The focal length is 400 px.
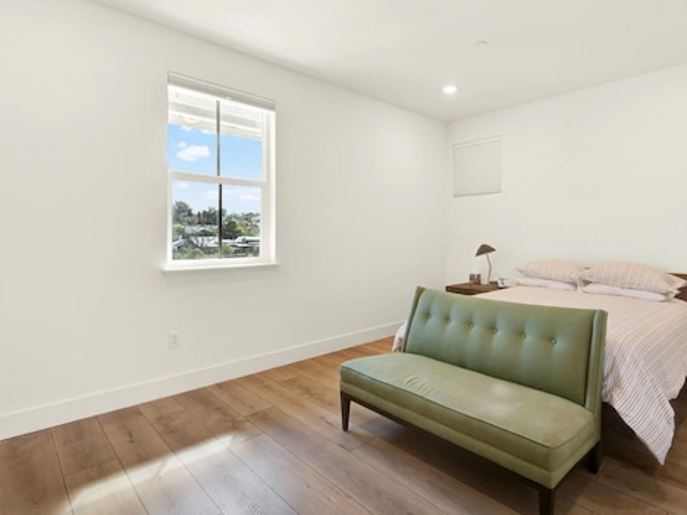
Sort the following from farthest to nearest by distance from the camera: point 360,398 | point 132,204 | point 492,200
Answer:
point 492,200, point 132,204, point 360,398

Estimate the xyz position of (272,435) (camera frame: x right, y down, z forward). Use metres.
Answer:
(-0.40, 1.04, 2.43)

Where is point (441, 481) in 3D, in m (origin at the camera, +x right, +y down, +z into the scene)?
(0.47, 1.07, 1.90)

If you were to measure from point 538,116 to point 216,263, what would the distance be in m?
3.57

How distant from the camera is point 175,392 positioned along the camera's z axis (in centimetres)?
306

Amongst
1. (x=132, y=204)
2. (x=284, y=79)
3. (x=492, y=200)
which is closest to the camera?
(x=132, y=204)

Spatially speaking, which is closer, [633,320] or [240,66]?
[633,320]

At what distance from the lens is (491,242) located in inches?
180

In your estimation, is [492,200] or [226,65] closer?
[226,65]

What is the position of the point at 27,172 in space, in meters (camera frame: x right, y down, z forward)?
(-1.84, -0.51, 2.51)

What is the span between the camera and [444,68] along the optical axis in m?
3.35

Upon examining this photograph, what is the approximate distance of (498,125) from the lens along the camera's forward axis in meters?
4.42

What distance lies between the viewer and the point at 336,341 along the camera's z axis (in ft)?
13.2

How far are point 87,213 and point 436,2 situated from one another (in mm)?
2586

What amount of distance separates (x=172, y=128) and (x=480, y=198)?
335cm

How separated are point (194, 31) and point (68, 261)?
1.81m

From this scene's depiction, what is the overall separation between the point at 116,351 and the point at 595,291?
379 cm

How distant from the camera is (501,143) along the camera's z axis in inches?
173

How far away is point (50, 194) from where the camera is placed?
2576 mm

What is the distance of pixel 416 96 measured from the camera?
160 inches

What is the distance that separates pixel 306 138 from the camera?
12.0 ft

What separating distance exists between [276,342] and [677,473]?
9.34ft
